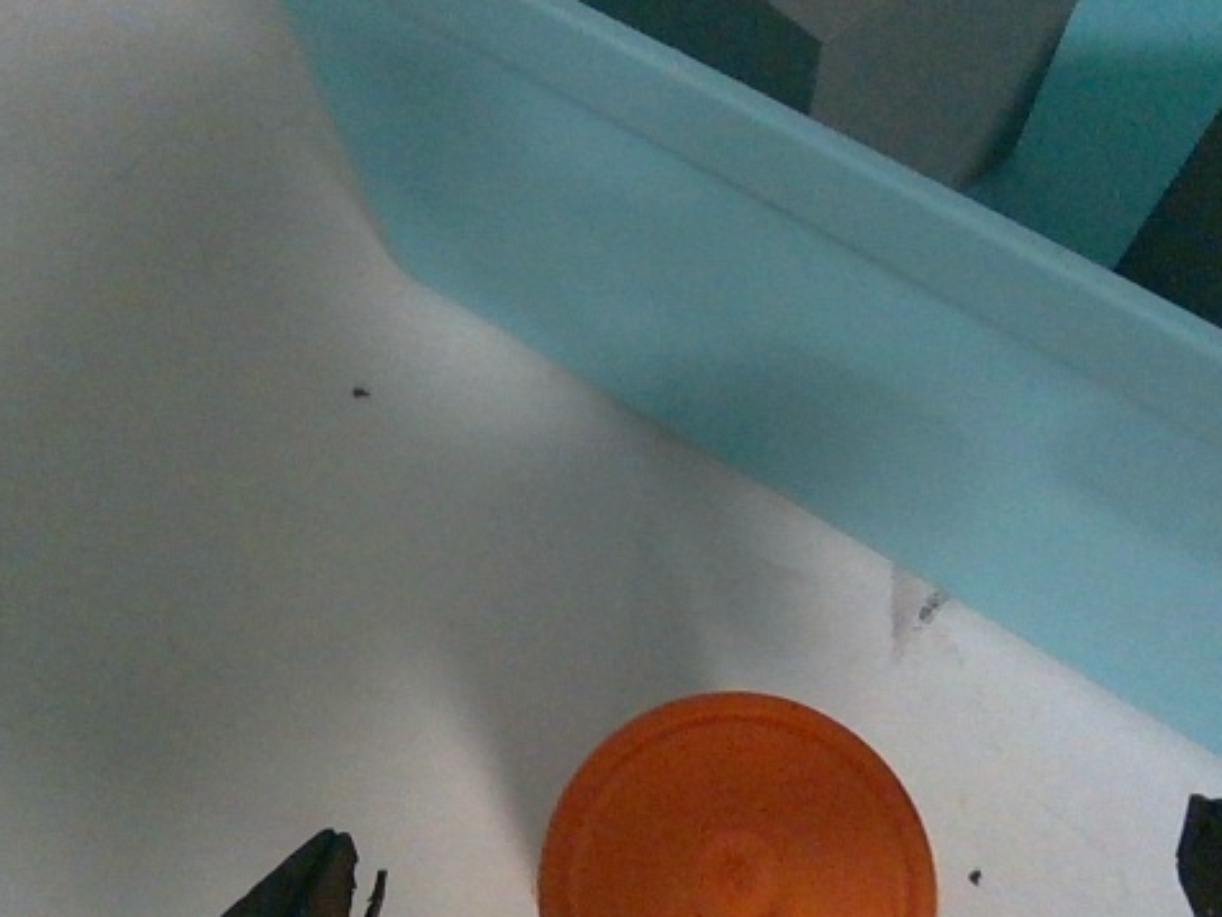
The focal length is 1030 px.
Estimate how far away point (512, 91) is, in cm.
15.8
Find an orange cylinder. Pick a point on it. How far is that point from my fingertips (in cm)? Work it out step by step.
Where the fingertips would meet: pixel (726, 840), depth ~ 10.0 cm
Orange cylinder: pixel (740, 892), depth ~ 11.6 cm
Ahead = object depth - fingertip depth = 11.6 - 10.0 = 1.6 cm
Right of the fingertips ~ 0.3 cm
Down from the fingertips ~ 1.0 cm
Distance = sqrt(ahead**2 + right**2 + down**2) = sqrt(1.6**2 + 0.3**2 + 1.0**2) = 1.9 cm
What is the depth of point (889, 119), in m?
0.194
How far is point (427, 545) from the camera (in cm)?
22.0
